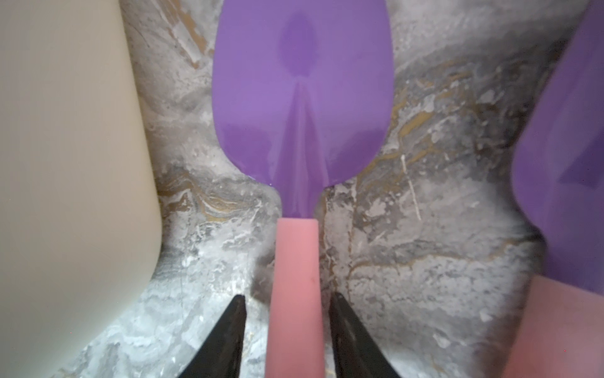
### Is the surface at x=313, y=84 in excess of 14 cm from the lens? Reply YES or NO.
NO

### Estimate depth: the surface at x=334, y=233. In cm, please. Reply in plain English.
About 9.5 cm from the camera.

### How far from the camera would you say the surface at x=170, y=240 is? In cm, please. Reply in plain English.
It's about 11.1 cm away.

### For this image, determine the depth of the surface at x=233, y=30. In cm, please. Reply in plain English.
Maybe 9.2 cm.

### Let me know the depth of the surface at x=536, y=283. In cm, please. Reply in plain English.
Close to 7.9 cm.

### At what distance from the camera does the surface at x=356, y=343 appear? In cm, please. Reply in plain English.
Its depth is about 6.7 cm.

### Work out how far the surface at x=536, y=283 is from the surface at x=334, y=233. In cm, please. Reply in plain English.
Best guess: 7.5 cm.

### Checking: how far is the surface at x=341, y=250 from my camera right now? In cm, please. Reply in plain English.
Depth: 9.5 cm.

